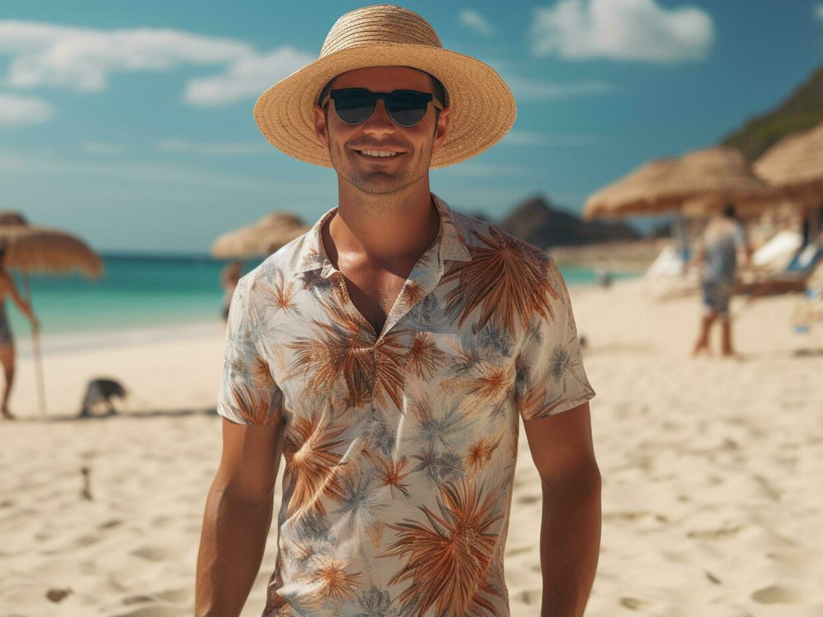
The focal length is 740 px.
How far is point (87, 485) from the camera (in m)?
4.297
